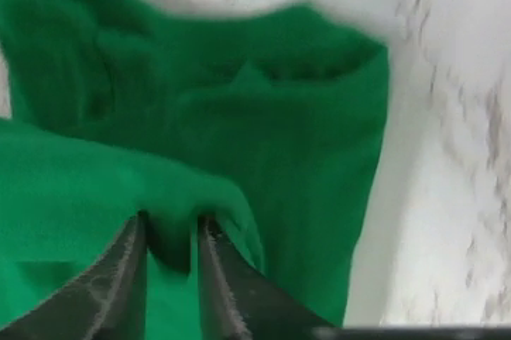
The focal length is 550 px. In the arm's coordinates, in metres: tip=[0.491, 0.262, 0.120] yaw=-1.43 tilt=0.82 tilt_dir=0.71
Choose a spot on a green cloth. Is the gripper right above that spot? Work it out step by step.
Green cloth: at (247, 120)
Going straight down, the gripper lands at: (174, 228)
Offset right in the image: about -0.017 m (measured in the arm's xy plane; from this camera angle, the point appears right of the landing spot)
Offset up in the image: about 0.017 m
Image right, in the arm's axes = (cos(yaw), sin(yaw)) = (cos(-1.43), sin(-1.43)) = (0.140, -0.990)
Image up, in the arm's axes = (-sin(yaw), cos(yaw)) = (0.990, 0.140)
Move = offset right * image right + offset up * image up = -0.017 * (0.140, -0.990) + 0.017 * (0.990, 0.140) = (0.014, 0.019) m
New position = tip + move = (0.491, 0.262) + (0.014, 0.019) = (0.505, 0.281) m
Distance to move = sqrt(0.014^2 + 0.019^2) = 0.024 m
Lined up (within 0.02 m)? 0.024 >= 0.02, so no
